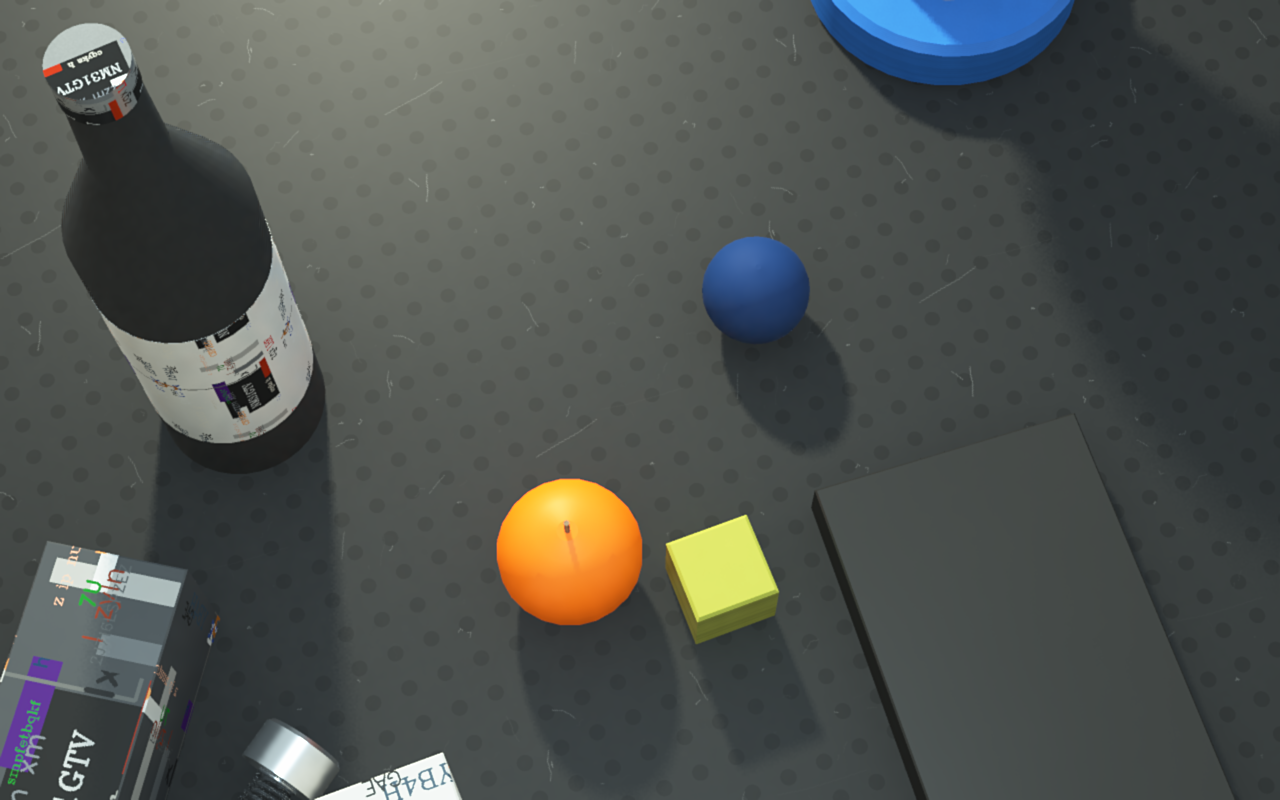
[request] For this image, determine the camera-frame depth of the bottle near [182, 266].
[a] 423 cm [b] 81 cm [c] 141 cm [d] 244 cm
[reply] b
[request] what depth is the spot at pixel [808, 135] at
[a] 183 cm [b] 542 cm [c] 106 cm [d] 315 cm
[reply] c
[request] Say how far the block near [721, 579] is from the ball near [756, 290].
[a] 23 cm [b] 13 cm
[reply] b
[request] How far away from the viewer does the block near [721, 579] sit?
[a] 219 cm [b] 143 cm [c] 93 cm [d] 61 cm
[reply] c
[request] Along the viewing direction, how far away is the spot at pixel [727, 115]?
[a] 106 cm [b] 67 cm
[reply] a
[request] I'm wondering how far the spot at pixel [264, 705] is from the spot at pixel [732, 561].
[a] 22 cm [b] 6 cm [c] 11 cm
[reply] a
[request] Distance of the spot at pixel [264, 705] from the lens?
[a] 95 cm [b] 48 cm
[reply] a
